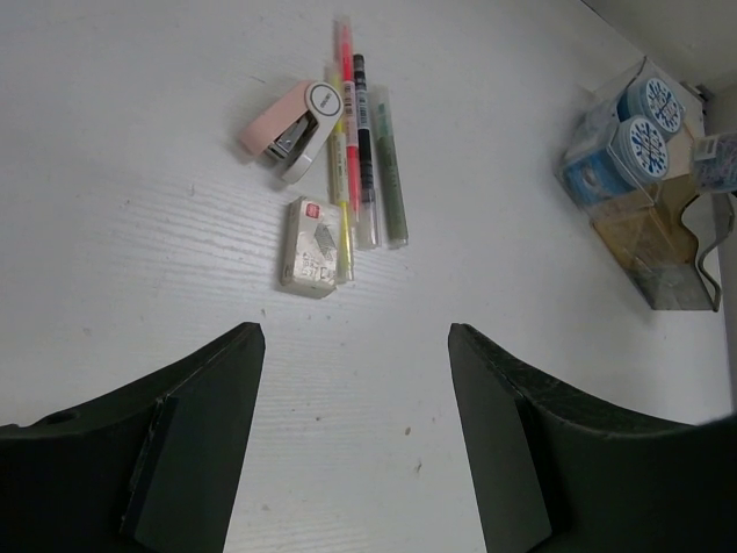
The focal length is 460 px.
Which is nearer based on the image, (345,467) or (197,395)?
(197,395)

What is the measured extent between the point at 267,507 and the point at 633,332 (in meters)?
0.43

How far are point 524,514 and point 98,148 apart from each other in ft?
0.82

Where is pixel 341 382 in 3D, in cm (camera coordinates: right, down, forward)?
(-1.7, 6.8, 28.9)

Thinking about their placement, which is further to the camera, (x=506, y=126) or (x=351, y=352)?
(x=506, y=126)

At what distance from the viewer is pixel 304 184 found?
0.29m

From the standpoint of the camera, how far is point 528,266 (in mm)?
411

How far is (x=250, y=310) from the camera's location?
263 millimetres

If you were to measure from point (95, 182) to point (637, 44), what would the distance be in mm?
696

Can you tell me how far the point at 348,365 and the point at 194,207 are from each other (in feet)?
0.44

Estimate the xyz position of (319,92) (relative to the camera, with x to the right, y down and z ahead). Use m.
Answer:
(-0.030, -0.113, 0.279)

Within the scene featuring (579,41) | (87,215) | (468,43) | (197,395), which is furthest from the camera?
(579,41)

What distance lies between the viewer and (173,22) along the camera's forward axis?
0.861 ft

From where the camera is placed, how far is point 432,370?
0.33 m

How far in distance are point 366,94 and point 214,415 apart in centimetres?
27.6

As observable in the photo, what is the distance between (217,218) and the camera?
26.0cm

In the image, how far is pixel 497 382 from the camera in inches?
3.65

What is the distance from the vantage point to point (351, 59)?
32.2 cm

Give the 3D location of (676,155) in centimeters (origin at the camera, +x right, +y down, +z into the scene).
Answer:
(34.9, -13.7, 50.8)

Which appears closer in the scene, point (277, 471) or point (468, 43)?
point (277, 471)

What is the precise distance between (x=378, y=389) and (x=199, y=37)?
0.803ft

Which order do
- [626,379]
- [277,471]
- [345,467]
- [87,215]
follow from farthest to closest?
[626,379] → [345,467] → [277,471] → [87,215]

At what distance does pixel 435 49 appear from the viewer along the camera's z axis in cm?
38.4
